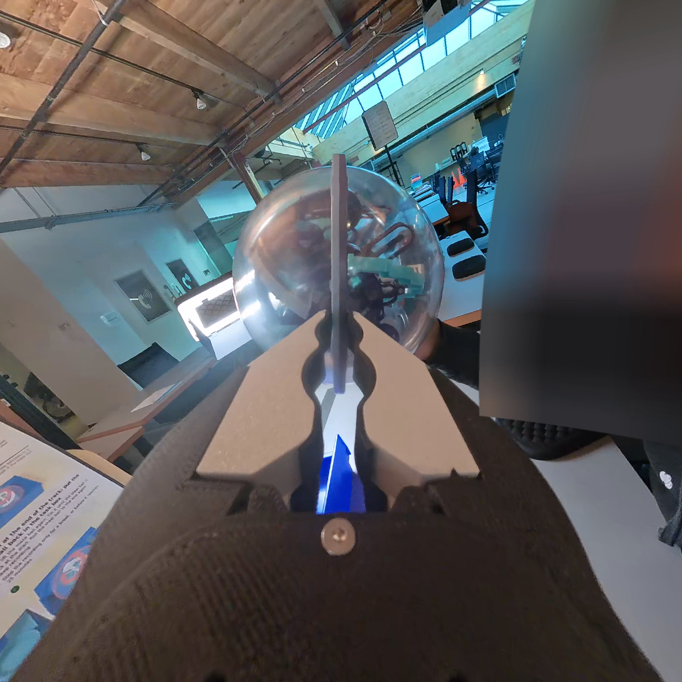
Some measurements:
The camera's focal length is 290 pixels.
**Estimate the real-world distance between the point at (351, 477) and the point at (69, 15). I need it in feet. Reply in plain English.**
12.9 feet or so.

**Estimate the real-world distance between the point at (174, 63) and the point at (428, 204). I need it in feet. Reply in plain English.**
10.8 feet or so.

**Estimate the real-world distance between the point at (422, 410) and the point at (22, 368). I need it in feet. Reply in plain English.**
21.7 feet or so.

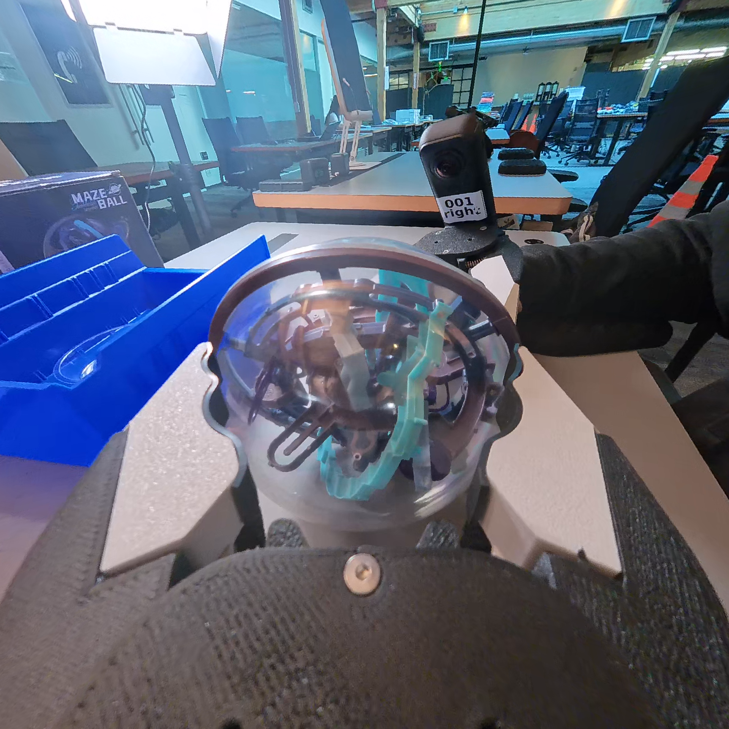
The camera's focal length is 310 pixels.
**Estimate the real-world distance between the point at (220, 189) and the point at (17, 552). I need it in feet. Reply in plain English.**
18.1 feet or so.

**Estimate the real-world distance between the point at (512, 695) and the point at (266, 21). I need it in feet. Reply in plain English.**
23.1 feet or so.

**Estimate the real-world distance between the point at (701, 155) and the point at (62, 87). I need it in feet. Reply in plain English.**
20.4 feet or so.

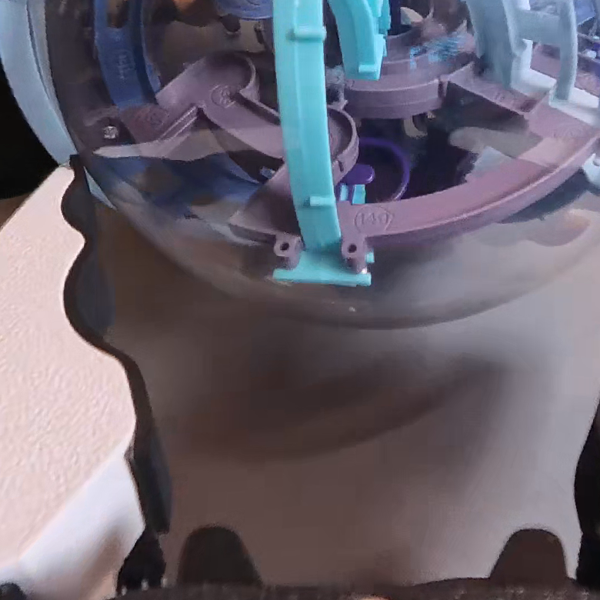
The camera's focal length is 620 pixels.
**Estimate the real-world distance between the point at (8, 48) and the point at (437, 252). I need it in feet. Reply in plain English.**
0.3 feet or so.

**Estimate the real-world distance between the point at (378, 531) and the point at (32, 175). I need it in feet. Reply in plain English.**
0.7 feet or so.

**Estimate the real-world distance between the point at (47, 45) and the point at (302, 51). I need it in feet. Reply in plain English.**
0.2 feet or so.

